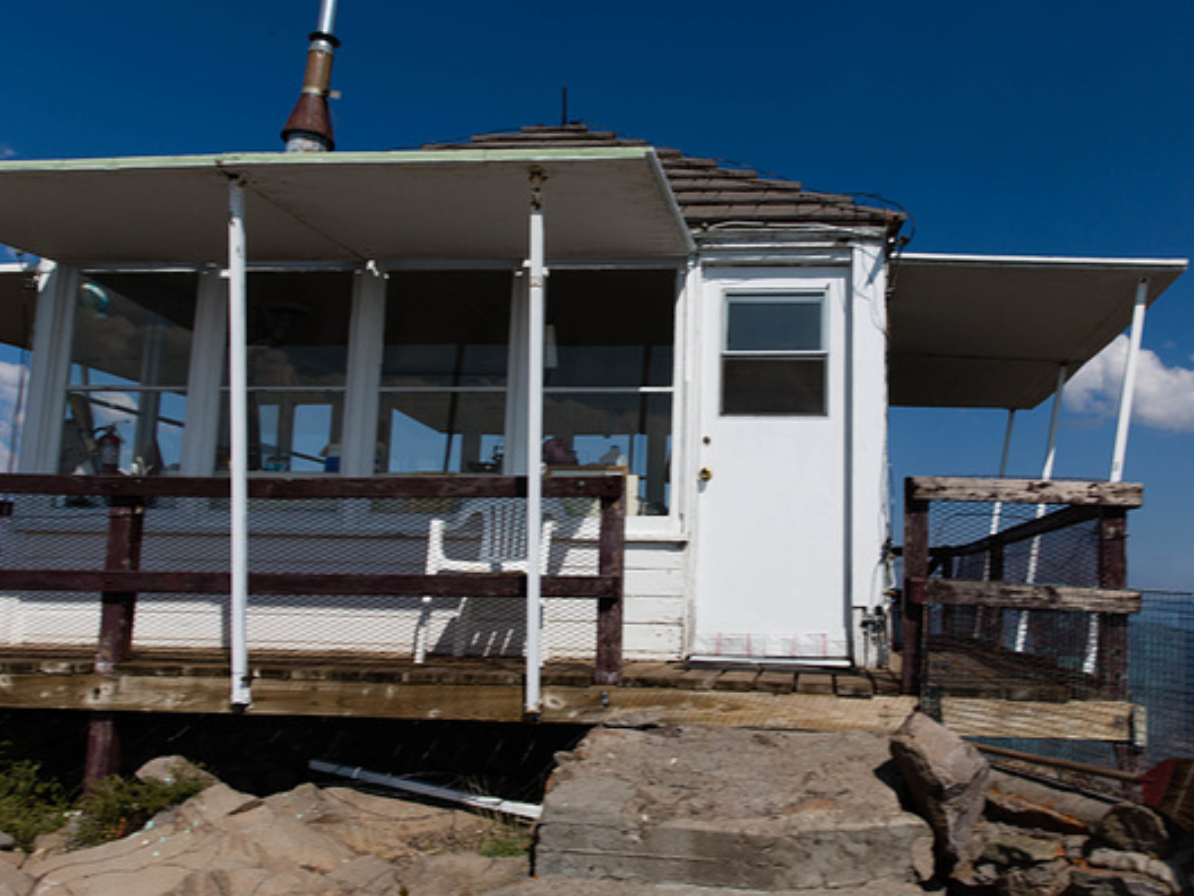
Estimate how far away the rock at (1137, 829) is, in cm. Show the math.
Edge pixels: (1095, 826), (1171, 840)
Actual span: about 29.3 cm
Apparent span = sqrt((1171 - 1095)^2 + (840 - 826)^2) = 77 px
Focal length: about 970 px
Distance = focal length * actual span / apparent span = 970 * 29.3 / 77 = 369.1 cm
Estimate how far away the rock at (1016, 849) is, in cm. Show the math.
Edge pixels: (980, 845), (1065, 850)
Actual span: about 32.9 cm
Apparent span = sqrt((1065 - 980)^2 + (850 - 845)^2) = 85 px
Distance = focal length * actual span / apparent span = 970 * 32.9 / 85 = 375.4 cm
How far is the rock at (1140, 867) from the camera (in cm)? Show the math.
Edge pixels: (1087, 856), (1180, 887)
Actual span: about 36.9 cm
Apparent span = sqrt((1180 - 1087)^2 + (887 - 856)^2) = 98 px
Distance = focal length * actual span / apparent span = 970 * 36.9 / 98 = 365.2 cm
